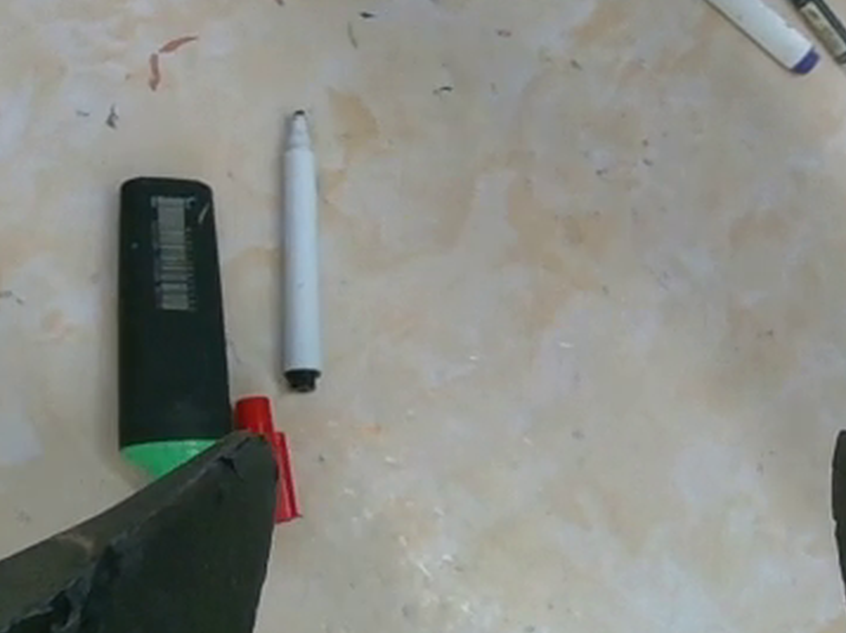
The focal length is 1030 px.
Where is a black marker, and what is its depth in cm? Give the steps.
Position in the image: (173, 324)
Endpoints: (119, 313), (223, 311)
Size in the image = √((223 − 119)² + (313 − 311)²) = 104 px
Actual size ≈ 2.5 cm
Distance from the camera = focal length × actual size ÷ size in the image = 1030 × 2.5 ÷ 104 = 24.8 cm
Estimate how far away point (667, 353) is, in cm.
34.7
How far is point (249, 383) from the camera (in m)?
0.280
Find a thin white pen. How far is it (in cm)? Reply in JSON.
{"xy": [298, 251], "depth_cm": 28.9}
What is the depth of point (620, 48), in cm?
37.5
